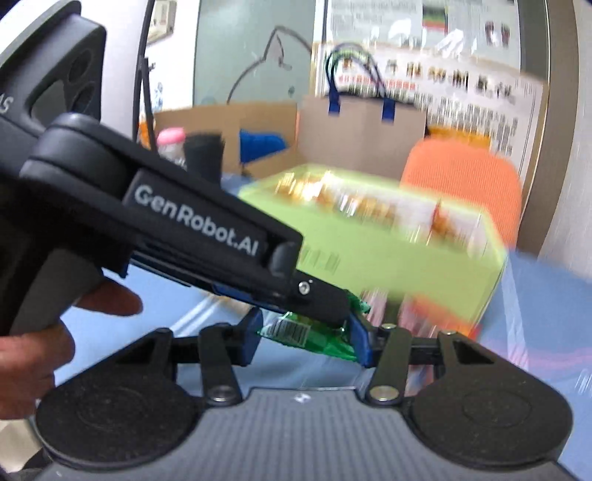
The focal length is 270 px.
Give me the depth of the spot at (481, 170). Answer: Close to 0.611 meters.
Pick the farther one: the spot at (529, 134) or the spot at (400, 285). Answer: The spot at (529, 134), it's more distant.
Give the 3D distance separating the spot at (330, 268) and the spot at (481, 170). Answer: Around 0.598 meters, point to point.
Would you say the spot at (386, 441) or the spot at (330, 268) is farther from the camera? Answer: Probably the spot at (330, 268).
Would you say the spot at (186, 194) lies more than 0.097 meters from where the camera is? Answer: No
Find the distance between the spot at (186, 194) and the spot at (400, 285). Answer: That's roughly 0.224 meters.
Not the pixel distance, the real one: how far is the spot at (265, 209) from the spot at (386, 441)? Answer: Just about 0.266 meters.
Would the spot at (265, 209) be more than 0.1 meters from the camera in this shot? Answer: Yes
